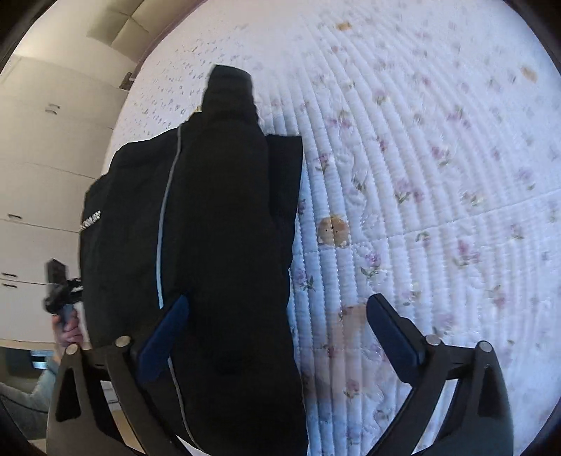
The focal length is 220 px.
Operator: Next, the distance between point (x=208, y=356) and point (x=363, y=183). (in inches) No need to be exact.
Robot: Point (x=363, y=183) lies at a distance from point (x=208, y=356) of about 7 inches.
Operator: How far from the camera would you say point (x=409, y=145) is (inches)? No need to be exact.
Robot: The z-distance from the camera to point (x=409, y=145) is 6 inches.
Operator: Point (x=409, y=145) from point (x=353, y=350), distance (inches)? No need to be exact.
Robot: The estimated distance from point (x=353, y=350) to point (x=409, y=145) is 7 inches.
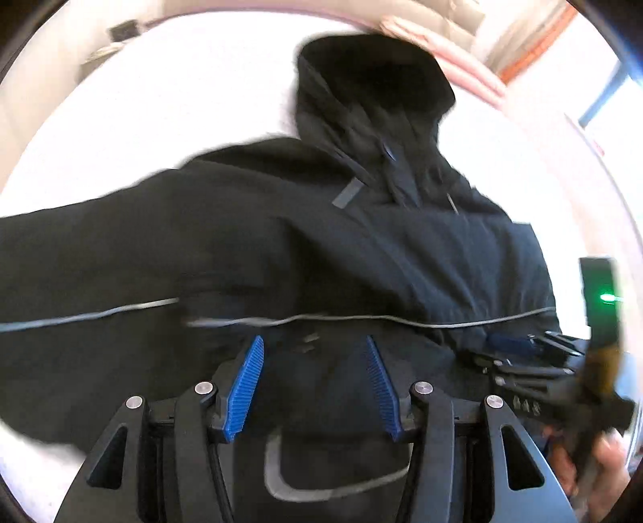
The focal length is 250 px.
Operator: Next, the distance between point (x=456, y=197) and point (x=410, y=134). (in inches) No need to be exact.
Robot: Point (x=410, y=134) lies at a distance from point (x=456, y=197) of about 4 inches.
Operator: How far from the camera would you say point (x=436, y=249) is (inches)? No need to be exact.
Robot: The z-distance from the camera to point (x=436, y=249) is 7 inches.
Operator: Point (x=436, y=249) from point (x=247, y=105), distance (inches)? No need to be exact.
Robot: The estimated distance from point (x=247, y=105) to point (x=436, y=249) is 11 inches.
